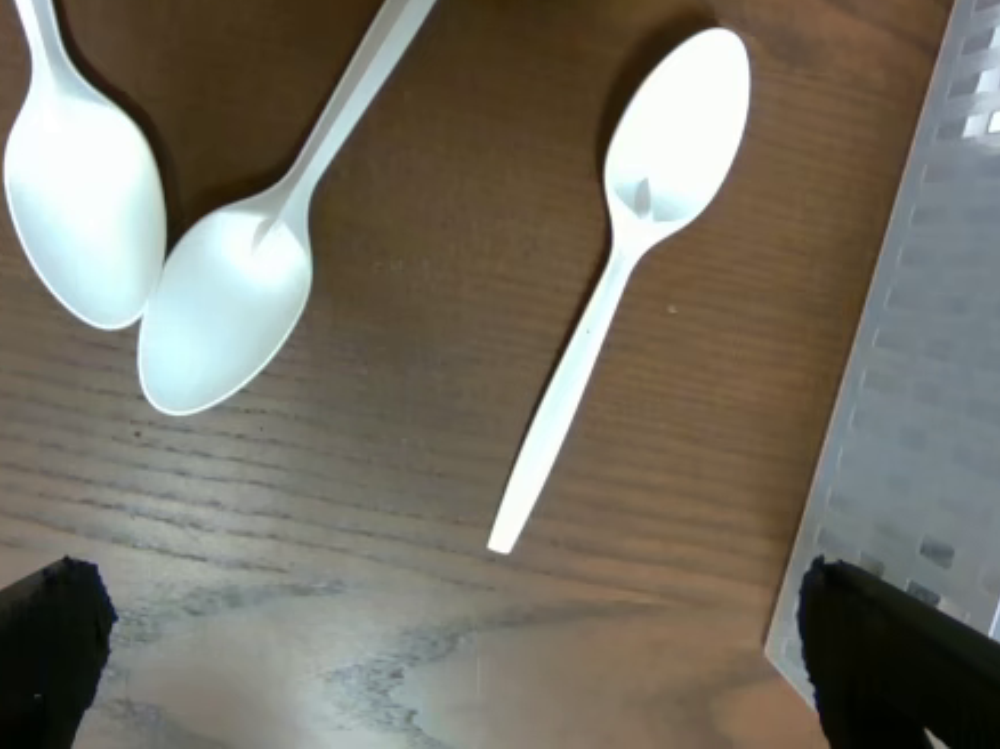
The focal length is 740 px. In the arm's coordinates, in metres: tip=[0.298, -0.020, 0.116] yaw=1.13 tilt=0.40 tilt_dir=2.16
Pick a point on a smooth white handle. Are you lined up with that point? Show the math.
Smooth white handle: at (574, 368)
Going straight down, the gripper lands at: (350, 402)
Offset right in the picture ≈ 0.069 m
Offset up in the picture ≈ 0.008 m
Picture right, in the arm's axes = (cos(yaw), sin(yaw)) = (cos(1.13), sin(1.13)) = (0.427, 0.904)
Picture up, in the arm's axes = (-sin(yaw), cos(yaw)) = (-0.904, 0.427)
Move = offset right × picture right + offset up × picture up = 0.069 × (0.427, 0.904) + 0.008 × (-0.904, 0.427) = (0.022, 0.066) m
New position = tip + move = (0.298, -0.020) + (0.022, 0.066) = (0.320, 0.046) m
Distance to move = √(0.022² + 0.066²) = 0.070 m
Lined up (within 0.02 m)? 0.070 ≥ 0.02, so no
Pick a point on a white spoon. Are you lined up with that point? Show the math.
White spoon: at (681, 129)
Going straight down, the gripper lands at: (350, 402)
Offset right in the picture ≈ 0.097 m
Offset up in the picture ≈ 0.081 m
Picture right, in the arm's axes = (cos(yaw), sin(yaw)) = (cos(1.13), sin(1.13)) = (0.427, 0.904)
Picture up, in the arm's axes = (-sin(yaw), cos(yaw)) = (-0.904, 0.427)
Move = offset right × picture right + offset up × picture up = 0.097 × (0.427, 0.904) + 0.081 × (-0.904, 0.427) = (-0.032, 0.122) m
New position = tip + move = (0.298, -0.020) + (-0.032, 0.122) = (0.266, 0.102) m
Distance to move = √((-0.032)² + 0.122²) = 0.126 m
Lined up (within 0.02 m)? 0.126 ≥ 0.02, so no
